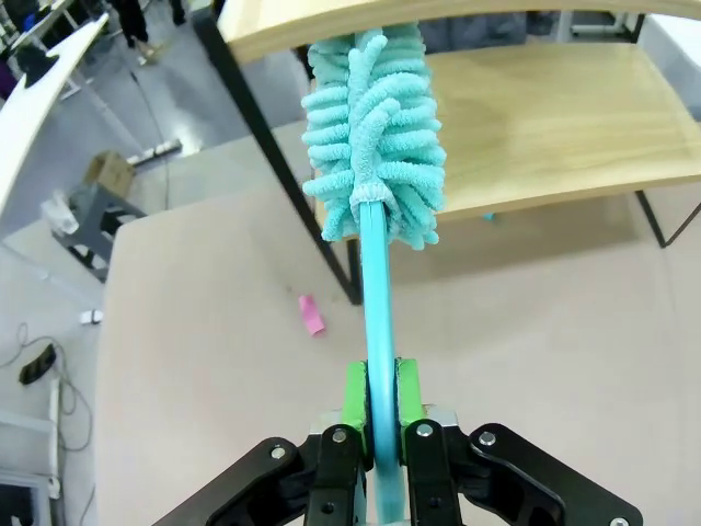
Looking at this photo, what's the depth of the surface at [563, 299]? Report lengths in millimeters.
403 mm

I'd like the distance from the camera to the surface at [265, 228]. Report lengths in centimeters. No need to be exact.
52 cm

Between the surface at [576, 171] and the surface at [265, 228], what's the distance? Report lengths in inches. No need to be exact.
15 in

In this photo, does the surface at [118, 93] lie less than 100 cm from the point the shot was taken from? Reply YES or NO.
NO

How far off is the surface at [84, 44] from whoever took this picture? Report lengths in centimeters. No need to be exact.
114 cm

